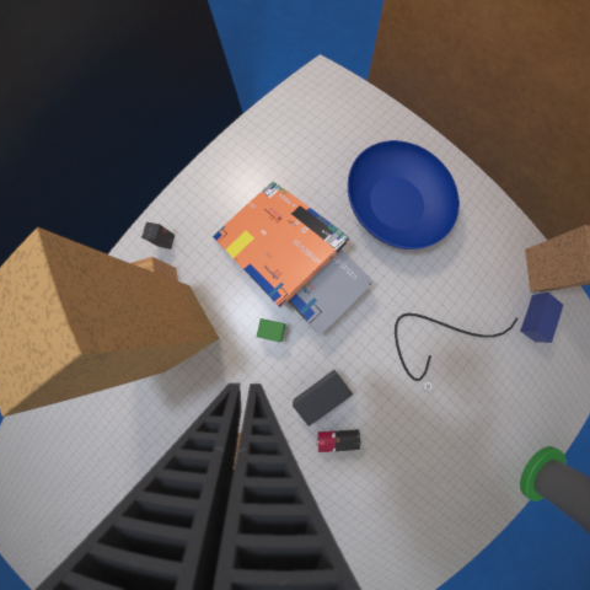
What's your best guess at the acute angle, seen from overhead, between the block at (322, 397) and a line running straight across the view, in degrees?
37
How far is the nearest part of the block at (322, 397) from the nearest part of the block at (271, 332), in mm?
65
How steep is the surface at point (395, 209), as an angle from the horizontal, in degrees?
0
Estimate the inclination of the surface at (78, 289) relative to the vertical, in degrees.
0
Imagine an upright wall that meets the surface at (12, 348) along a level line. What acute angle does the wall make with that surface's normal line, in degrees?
0
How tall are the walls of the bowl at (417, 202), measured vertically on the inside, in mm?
38
